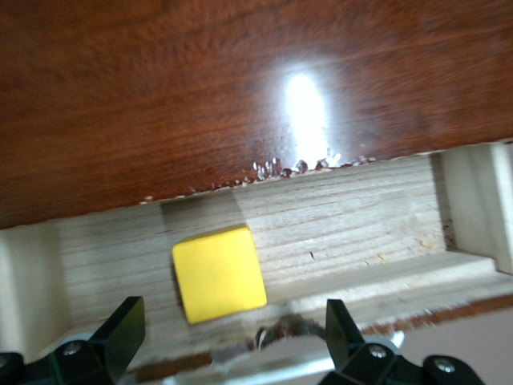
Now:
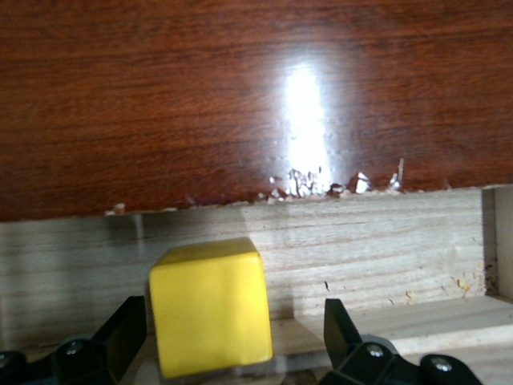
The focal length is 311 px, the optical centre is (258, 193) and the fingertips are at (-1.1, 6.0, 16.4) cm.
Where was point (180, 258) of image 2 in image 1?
[193, 238]
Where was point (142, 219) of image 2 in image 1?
[163, 217]
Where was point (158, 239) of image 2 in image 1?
[176, 231]
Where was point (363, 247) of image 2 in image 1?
[338, 221]
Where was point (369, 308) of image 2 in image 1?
[349, 270]
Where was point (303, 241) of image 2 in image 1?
[289, 222]
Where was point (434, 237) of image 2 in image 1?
[395, 208]
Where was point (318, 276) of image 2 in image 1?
[304, 248]
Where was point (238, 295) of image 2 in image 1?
[236, 259]
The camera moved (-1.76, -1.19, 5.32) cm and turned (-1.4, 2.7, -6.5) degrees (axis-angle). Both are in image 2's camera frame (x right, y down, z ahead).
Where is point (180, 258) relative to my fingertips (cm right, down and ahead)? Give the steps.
Same point in image 1: (193, 238)
Lens distortion: small
With the camera's turn undone = (193, 238) rotated by (1.4, -2.7, 6.5) degrees = (173, 222)
Disparity in y = 222 - 258 = -36 px
Pixels from centre = 222 - 193 = 29 px
Depth = (focal length × move down - pixels from centre × move ahead) / disparity = (311 × (-1.19) - 29 × 5.32) / (-36) = (-370.09 - 154.28) / (-36) = -524.37 / (-36) = 14.6 cm
Right of the camera = (x - centre x) × depth / focal length = (180 - 258) × 14.6 / 311 = -3.7 cm
Down from the camera = (y - centre y) × depth / focal length = (258 - 193) × 14.6 / 311 = 3.1 cm
Offset = (right, down, depth) - fingertips = (-3.7, 3.1, 14.6) - (-1.1, 6.0, 16.4) = (-2.6, -2.9, -1.8) cm
Would closing now pinch that exact spot? no
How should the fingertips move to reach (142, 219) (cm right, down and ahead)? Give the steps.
Same point in image 1: (163, 217)
Lens distortion: small
With the camera's turn undone = (163, 217) rotated by (1.4, -2.7, 6.5) degrees = (145, 198)
Disparity in y = 198 - 219 = -21 px
Pixels from centre = 198 - 193 = 5 px
Depth = (focal length × move down - pixels from centre × move ahead) / disparity = (311 × (-1.19) - 5 × 5.32) / (-21) = (-370.09 - 26.6) / (-21) = -396.69 / (-21) = 18.9 cm
Right of the camera = (x - centre x) × depth / focal length = (142 - 258) × 18.9 / 311 = -7.0 cm
Down from the camera = (y - centre y) × depth / focal length = (219 - 193) × 18.9 / 311 = 1.6 cm
Offset = (right, down, depth) - fingertips = (-7.0, 1.6, 18.9) - (-1.1, 6.0, 16.4) = (-5.9, -4.4, 2.5) cm
Would closing now pinch that exact spot? no
